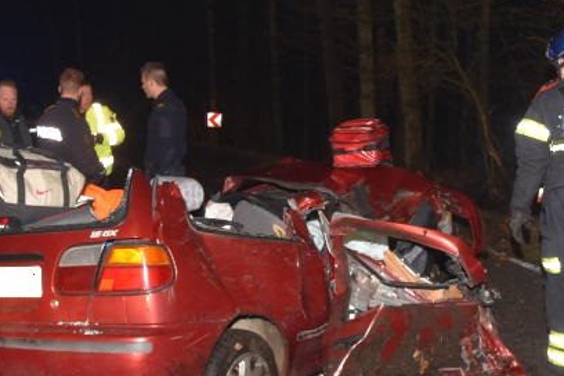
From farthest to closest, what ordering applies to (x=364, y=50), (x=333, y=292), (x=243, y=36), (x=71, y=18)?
(x=71, y=18) > (x=243, y=36) > (x=364, y=50) > (x=333, y=292)

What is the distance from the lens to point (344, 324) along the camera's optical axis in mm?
4318

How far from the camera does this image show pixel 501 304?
6.81 m

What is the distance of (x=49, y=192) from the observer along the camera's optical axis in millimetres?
4282

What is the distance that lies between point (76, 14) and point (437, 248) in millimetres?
57575

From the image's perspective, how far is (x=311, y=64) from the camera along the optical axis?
131 feet

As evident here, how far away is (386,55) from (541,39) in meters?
5.29

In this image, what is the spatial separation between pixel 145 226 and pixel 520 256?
20.7ft

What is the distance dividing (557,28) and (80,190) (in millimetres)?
9944

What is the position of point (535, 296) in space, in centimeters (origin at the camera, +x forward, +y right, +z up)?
(711, 212, -91)

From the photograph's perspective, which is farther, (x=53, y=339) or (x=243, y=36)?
(x=243, y=36)

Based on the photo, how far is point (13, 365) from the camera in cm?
364

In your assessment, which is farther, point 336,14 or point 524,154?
point 336,14

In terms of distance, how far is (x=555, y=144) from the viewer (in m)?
4.90

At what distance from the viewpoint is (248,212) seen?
475 centimetres

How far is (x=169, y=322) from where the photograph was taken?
3529 mm

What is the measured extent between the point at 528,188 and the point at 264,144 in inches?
1230

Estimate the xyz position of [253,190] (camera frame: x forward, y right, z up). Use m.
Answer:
(5.43, -0.18, -0.01)

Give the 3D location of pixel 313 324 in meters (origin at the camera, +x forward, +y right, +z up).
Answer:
(4.34, 0.16, -0.70)

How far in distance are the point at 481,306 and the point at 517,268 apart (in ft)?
12.6

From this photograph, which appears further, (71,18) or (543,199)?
(71,18)

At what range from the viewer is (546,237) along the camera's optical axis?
196 inches

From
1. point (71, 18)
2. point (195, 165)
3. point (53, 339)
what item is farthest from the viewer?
point (71, 18)
